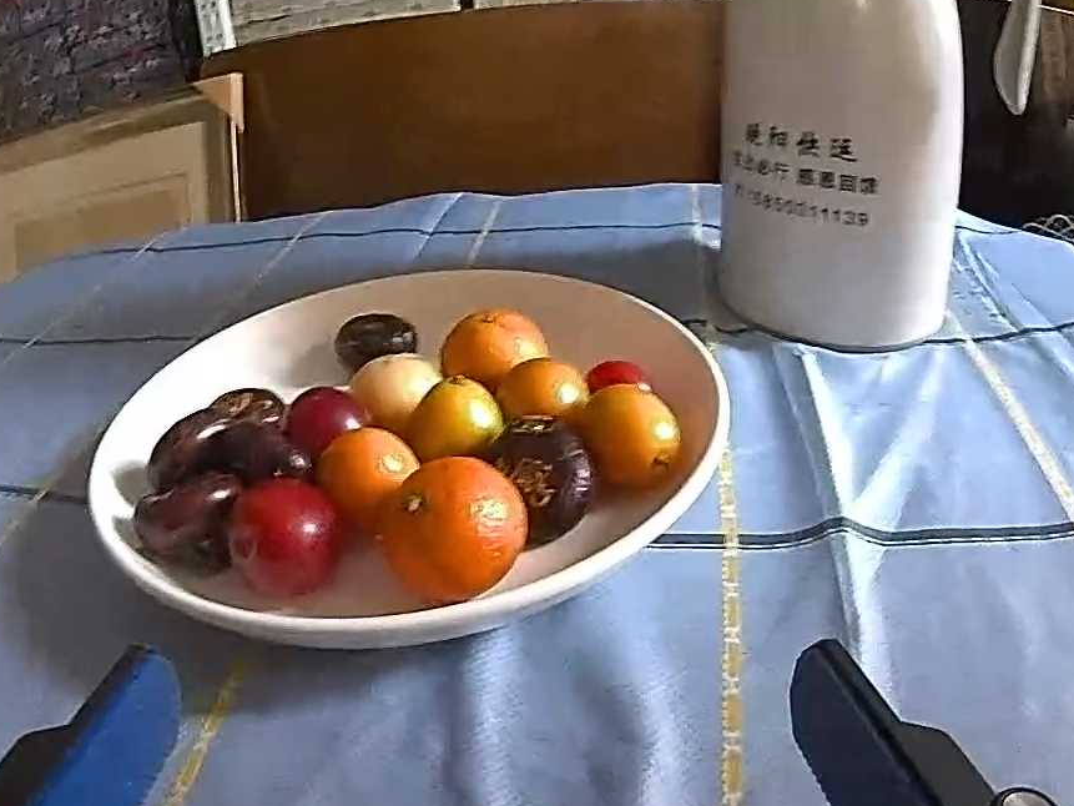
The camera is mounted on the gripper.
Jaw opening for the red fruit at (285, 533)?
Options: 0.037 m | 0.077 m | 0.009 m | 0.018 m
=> 0.037 m
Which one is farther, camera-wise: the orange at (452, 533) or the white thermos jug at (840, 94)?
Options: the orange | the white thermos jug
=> the white thermos jug
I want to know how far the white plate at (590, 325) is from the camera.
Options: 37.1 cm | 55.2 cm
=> 37.1 cm
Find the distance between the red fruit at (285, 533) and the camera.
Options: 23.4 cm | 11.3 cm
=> 23.4 cm
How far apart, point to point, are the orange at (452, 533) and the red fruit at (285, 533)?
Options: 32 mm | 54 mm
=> 54 mm
